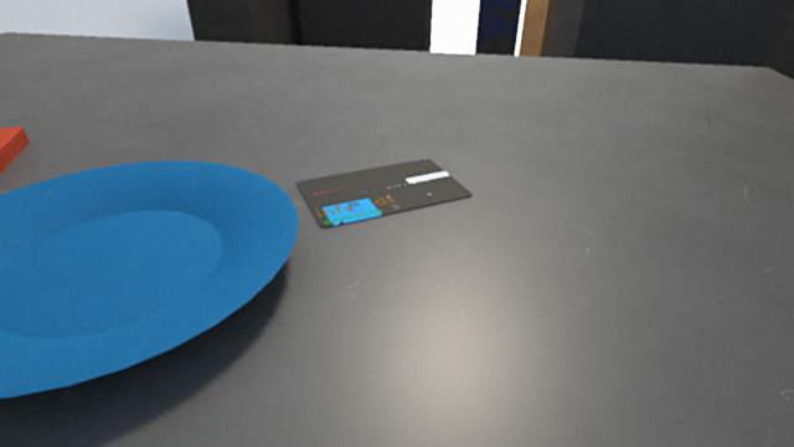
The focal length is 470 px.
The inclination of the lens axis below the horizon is 32°.
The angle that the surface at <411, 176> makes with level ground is 0°.
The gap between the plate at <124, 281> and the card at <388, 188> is 1.9 cm.
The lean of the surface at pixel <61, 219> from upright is 63°.
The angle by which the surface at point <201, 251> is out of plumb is 90°.
